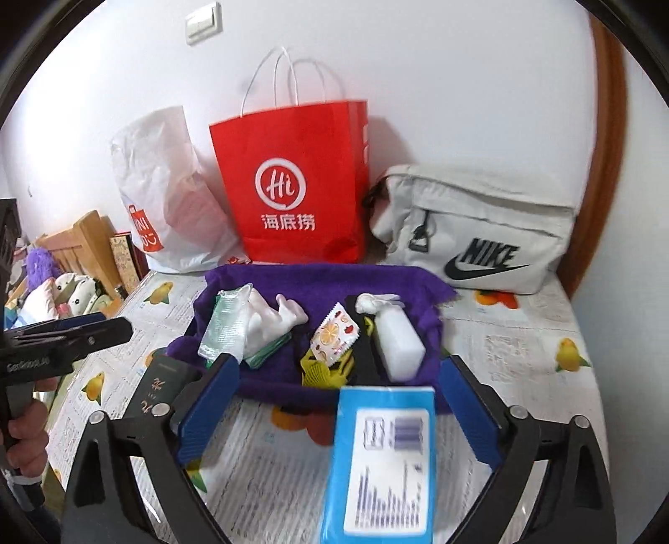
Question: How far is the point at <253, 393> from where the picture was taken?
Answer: 0.257 m

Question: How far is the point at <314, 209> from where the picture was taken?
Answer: 0.378 m

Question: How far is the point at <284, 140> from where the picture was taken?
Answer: 0.313 m

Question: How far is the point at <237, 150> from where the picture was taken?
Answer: 0.335 m

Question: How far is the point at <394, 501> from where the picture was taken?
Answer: 0.143 m

